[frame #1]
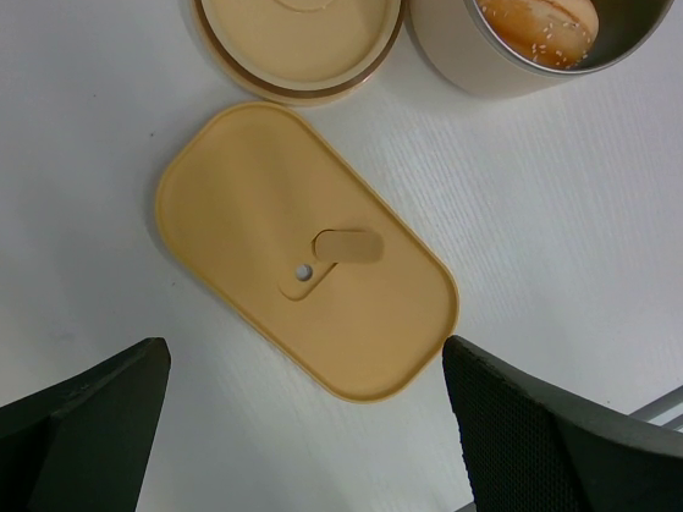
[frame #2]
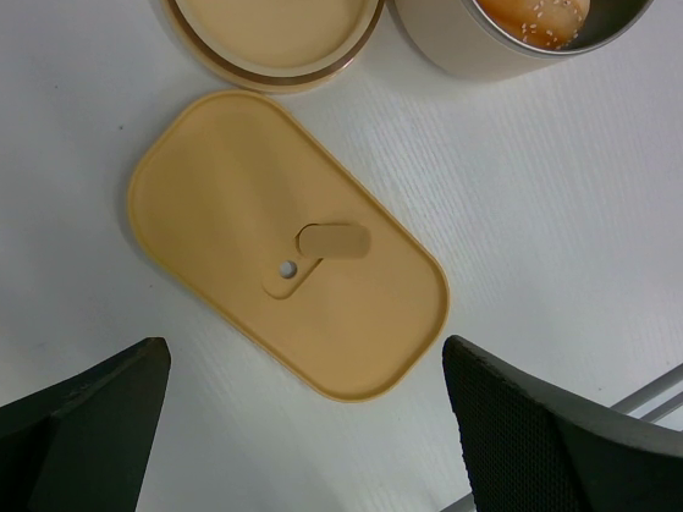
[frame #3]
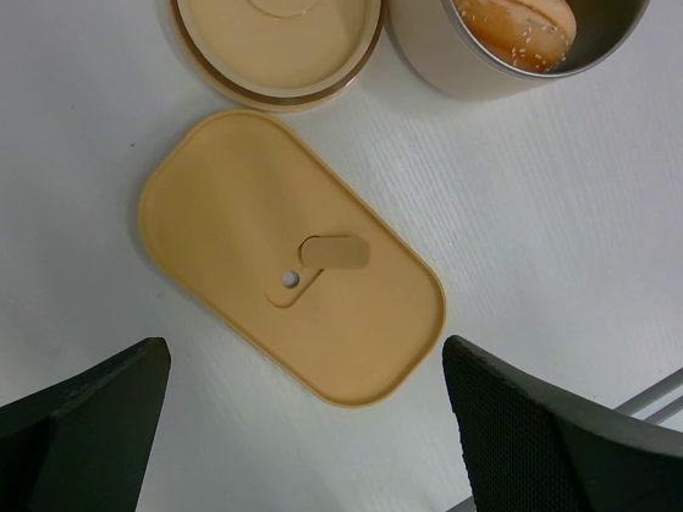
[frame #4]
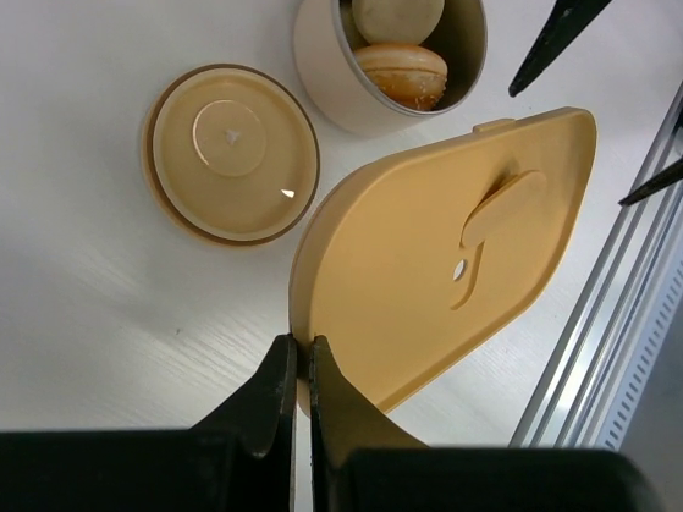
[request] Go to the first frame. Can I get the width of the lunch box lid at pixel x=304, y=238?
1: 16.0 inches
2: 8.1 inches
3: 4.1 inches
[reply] 3: 4.1 inches
